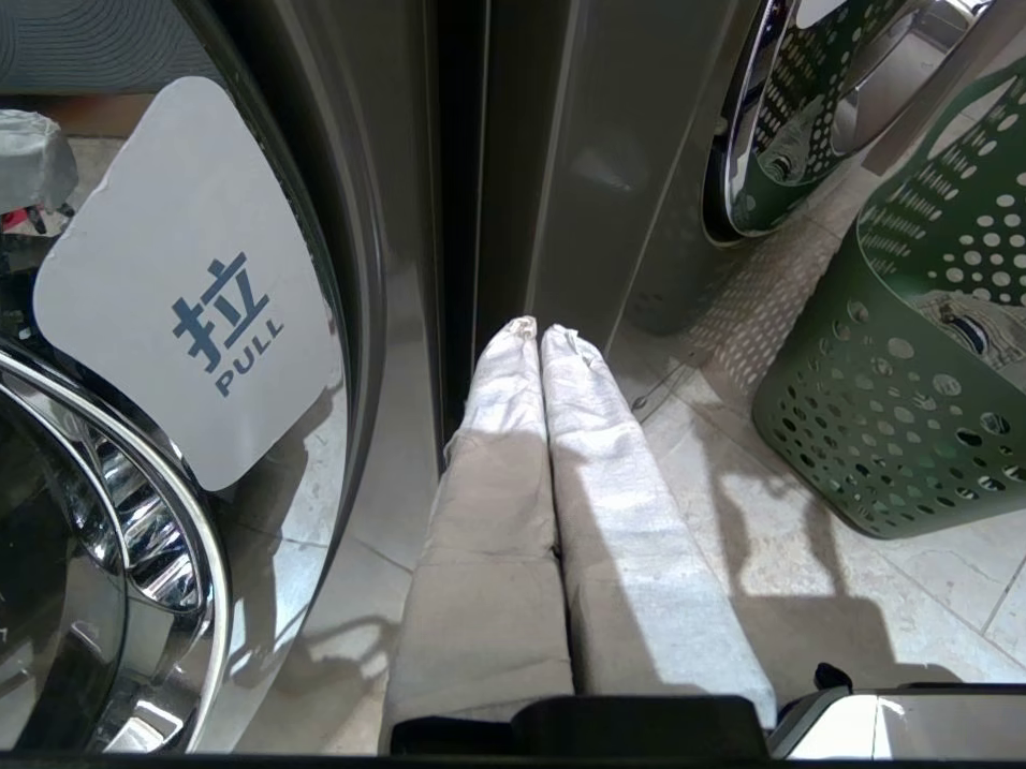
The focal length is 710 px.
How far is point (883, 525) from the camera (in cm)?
68.3
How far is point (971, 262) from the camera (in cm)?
78.7
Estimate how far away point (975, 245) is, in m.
0.773
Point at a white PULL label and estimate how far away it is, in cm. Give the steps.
Position in the image: (184, 290)
Endpoints: (110, 383), (285, 196)
Span in the image = √((285 − 110)² + (383 − 196)²) = 256 px
Physical span ≈ 5.3 cm
Depth = focal length × physical span ÷ span in the image = 710 × 5.3 ÷ 256 = 14.7 cm
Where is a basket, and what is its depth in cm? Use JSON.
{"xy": [913, 429], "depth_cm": 55.7}
